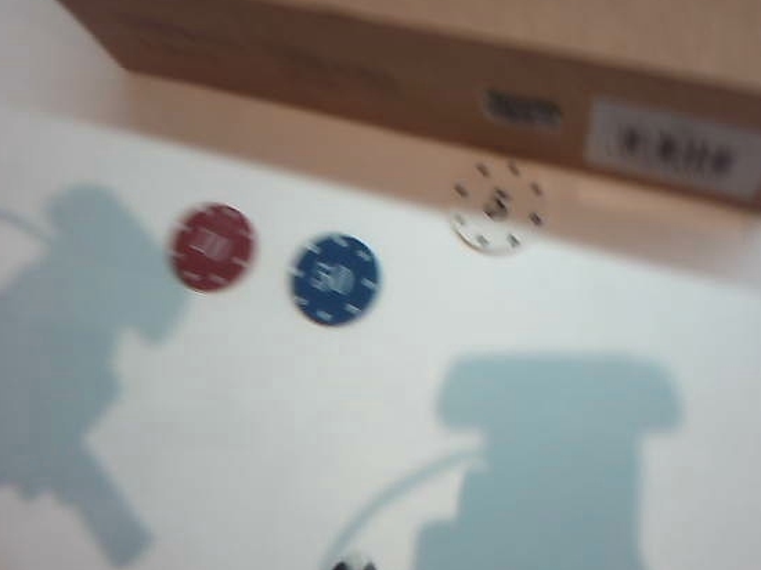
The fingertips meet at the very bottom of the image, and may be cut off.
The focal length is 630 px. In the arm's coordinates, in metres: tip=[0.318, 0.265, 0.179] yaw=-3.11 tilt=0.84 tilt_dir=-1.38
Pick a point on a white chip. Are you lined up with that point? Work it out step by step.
White chip: at (498, 216)
Spot straight below the gripper: (463, 528)
Error right in the picture ~ 0.016 m
Error up in the picture ~ 0.120 m
Picture right, in the arm's axes = (cos(yaw), sin(yaw)) = (cos(-3.11), sin(-3.11)) = (-1.000, -0.032)
Picture up, in the arm's axes = (-sin(yaw), cos(yaw)) = (0.032, -1.000)
Move = error right * picture right + error up * picture up = 0.016 * (-1.000, -0.032) + 0.120 * (0.032, -1.000) = (-0.012, -0.121) m
New position = tip + move = (0.318, 0.265) + (-0.012, -0.121) = (0.306, 0.144) m
Distance to move = sqrt((-0.012)**2 + (-0.121)**2) = 0.122 m
Lined up (within 0.02 m)? 0.122 >= 0.02, so no
